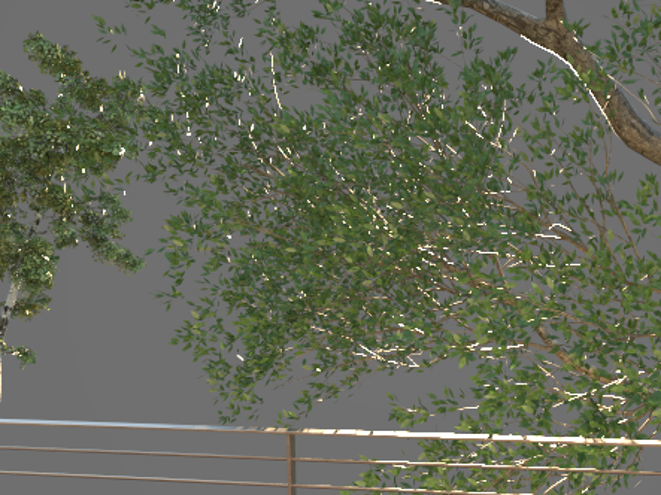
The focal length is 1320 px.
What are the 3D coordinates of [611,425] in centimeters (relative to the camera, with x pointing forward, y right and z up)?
(652, 141, -90)

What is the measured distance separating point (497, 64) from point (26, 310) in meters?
16.6

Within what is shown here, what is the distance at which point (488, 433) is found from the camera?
661 cm

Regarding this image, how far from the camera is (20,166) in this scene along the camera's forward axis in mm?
22803

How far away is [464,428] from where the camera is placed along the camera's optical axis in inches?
256

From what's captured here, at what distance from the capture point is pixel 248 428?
13.9 ft

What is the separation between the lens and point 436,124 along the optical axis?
7.39 m

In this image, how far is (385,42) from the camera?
9.59 m

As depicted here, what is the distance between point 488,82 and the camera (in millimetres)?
7754

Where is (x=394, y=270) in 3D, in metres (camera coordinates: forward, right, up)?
(9.69, 0.48, -0.17)

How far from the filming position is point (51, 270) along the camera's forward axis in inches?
863

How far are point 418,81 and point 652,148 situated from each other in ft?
13.8

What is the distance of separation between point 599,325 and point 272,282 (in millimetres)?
3910

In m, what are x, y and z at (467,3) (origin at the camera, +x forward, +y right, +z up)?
(11.23, 1.18, 2.09)

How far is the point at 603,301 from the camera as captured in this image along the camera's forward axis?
24.4 ft
